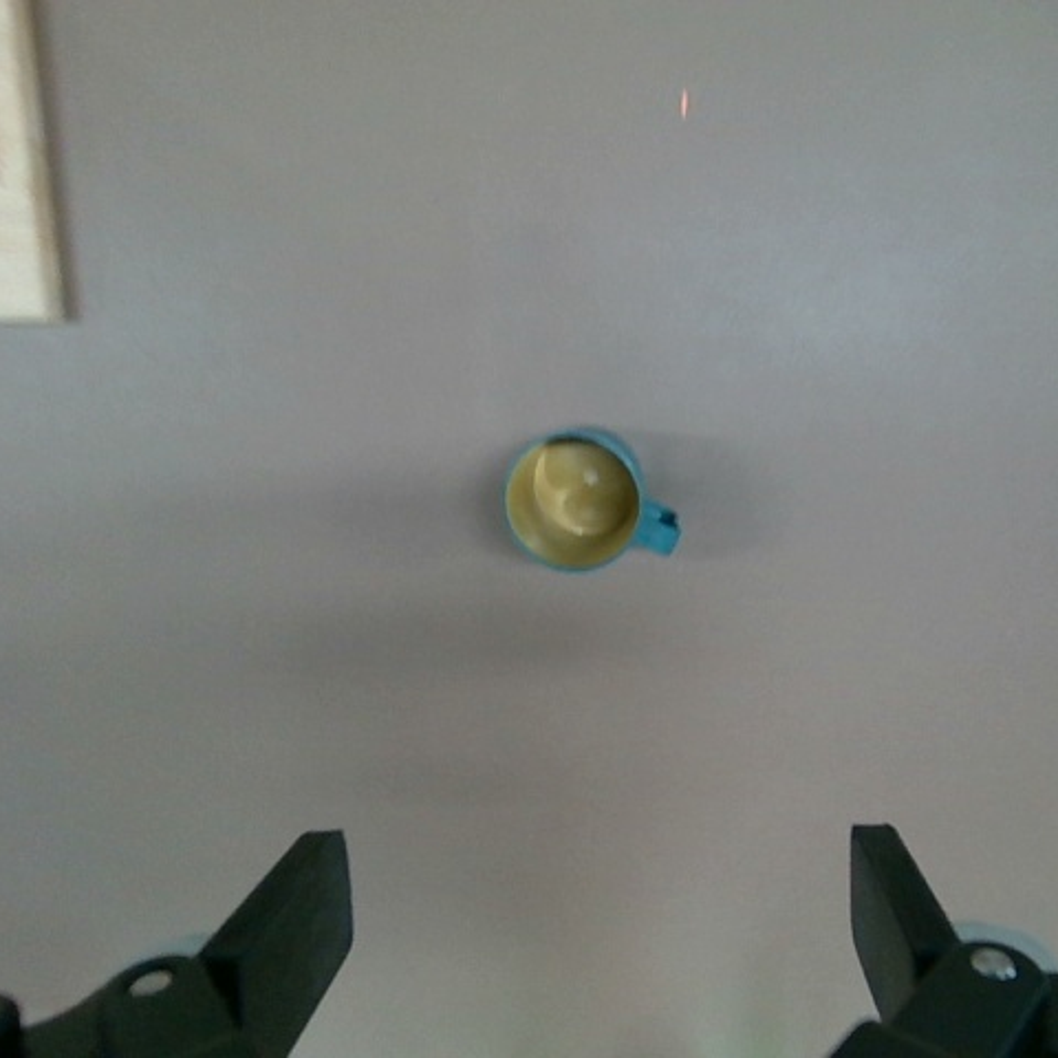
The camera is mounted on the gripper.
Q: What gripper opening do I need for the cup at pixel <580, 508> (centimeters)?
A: 9.0
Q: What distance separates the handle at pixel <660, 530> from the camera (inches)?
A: 21.8
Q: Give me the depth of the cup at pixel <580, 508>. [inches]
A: 22.5
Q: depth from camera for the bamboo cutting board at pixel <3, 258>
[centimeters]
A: 55.3
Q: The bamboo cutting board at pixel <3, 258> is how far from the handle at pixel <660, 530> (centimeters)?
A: 46.5
